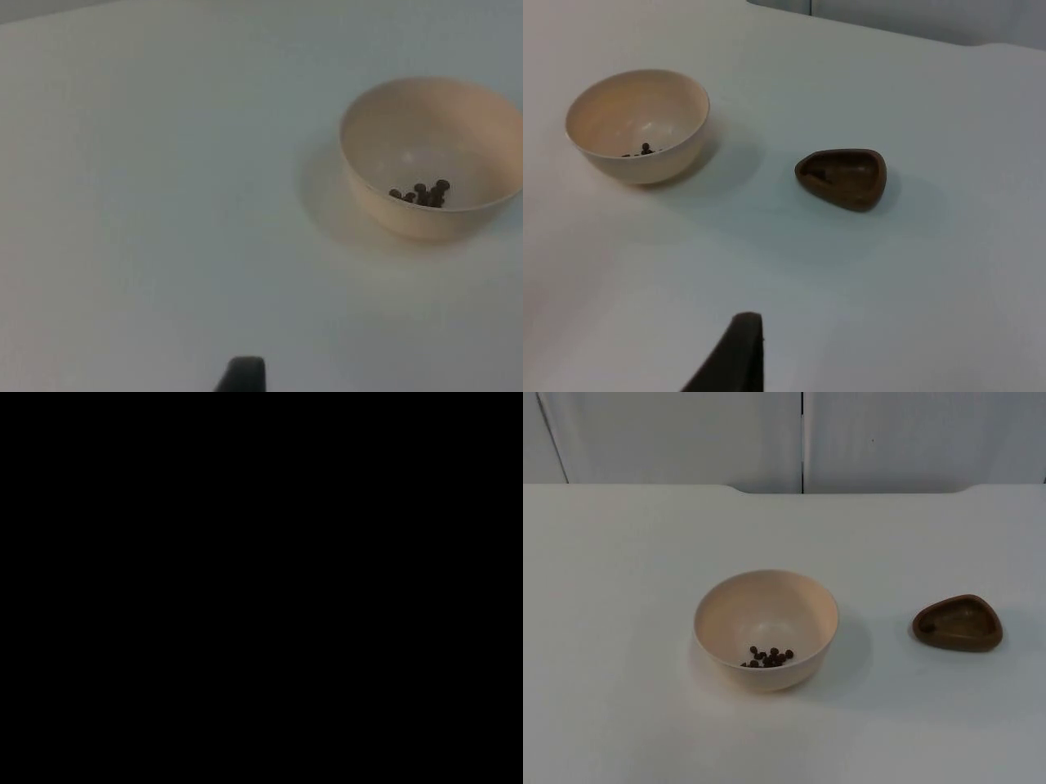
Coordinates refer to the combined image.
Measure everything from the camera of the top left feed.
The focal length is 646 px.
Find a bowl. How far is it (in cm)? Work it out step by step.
Location: (448, 131)
Opposite edges: (360, 207), (500, 96)
Size in pixels = sqrt((500 - 360)**2 + (207 - 96)**2) = 179 px
True size ~ 14.0 cm
Depth = focal length * true size / size in pixels = 646 * 14.0 / 179 = 50.5 cm
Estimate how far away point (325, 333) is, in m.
0.449
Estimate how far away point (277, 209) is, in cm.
52.5
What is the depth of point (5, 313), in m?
0.458
